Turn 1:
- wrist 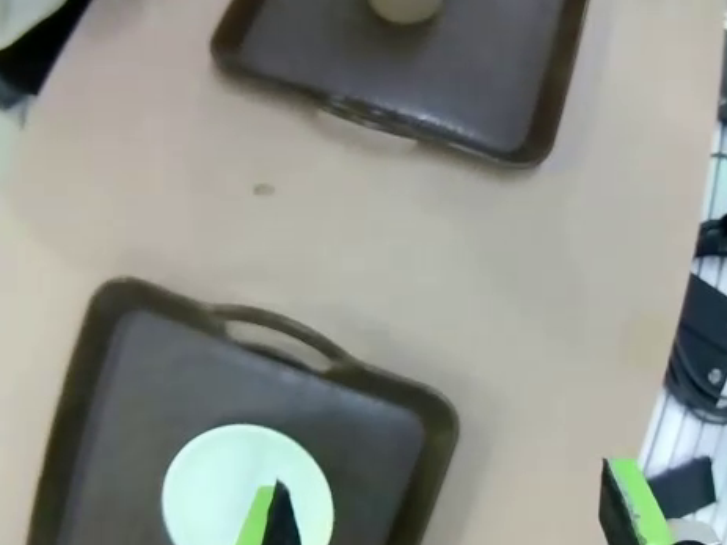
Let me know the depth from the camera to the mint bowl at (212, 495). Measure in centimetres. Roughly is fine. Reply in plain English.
I'd say 35 cm.

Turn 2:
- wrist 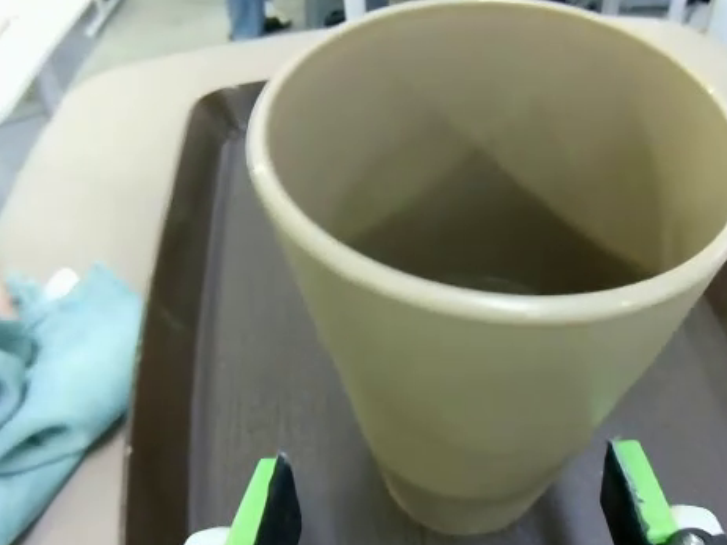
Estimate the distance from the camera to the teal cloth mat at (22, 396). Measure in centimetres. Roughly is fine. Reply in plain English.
The depth is 24 cm.

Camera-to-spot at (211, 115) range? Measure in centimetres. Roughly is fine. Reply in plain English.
Looks like 36 cm.

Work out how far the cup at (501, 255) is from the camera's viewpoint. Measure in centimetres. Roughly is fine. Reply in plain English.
Its depth is about 16 cm.

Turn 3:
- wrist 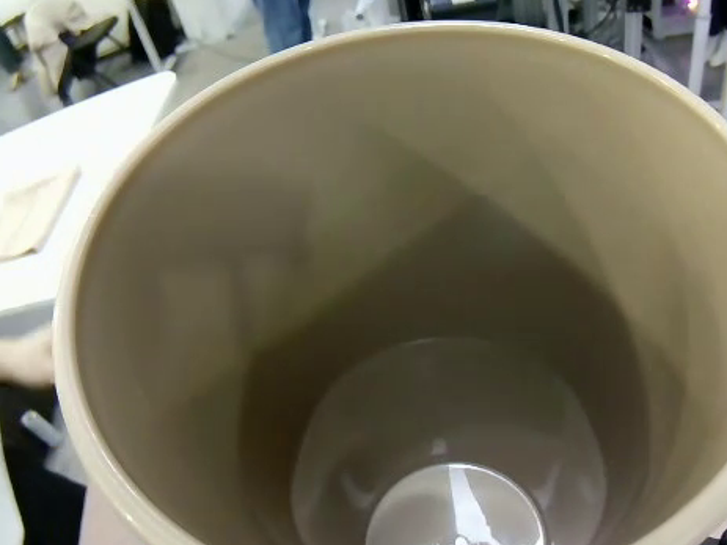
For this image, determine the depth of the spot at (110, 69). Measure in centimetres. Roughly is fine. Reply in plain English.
Maybe 297 cm.

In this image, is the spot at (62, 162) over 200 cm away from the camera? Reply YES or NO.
NO

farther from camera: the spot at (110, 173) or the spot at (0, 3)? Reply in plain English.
The more distant is the spot at (0, 3).

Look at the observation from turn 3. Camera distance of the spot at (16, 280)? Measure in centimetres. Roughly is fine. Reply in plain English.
78 cm.

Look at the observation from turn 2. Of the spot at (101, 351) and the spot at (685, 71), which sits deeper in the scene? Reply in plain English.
Farther: the spot at (101, 351)

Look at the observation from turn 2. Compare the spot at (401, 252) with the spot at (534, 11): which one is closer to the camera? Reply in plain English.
That's the spot at (534, 11).

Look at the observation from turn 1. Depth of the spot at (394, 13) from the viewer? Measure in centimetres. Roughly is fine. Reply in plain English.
Looks like 44 cm.

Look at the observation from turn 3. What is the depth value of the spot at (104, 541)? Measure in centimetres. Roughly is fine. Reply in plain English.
About 45 cm.

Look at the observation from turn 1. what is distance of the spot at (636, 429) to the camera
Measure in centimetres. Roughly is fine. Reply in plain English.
41 cm from the camera.

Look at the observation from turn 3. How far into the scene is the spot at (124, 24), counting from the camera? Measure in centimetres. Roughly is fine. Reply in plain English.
That's 294 cm.

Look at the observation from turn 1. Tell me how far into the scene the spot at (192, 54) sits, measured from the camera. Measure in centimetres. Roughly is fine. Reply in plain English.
45 cm, roughly.

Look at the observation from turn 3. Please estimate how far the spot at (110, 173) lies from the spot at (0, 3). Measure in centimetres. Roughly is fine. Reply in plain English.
Somewhere around 372 cm.

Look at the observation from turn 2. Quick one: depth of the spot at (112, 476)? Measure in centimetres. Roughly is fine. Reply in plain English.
23 cm.

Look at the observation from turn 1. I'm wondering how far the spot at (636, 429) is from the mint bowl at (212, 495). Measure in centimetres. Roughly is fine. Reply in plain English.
Around 33 cm.

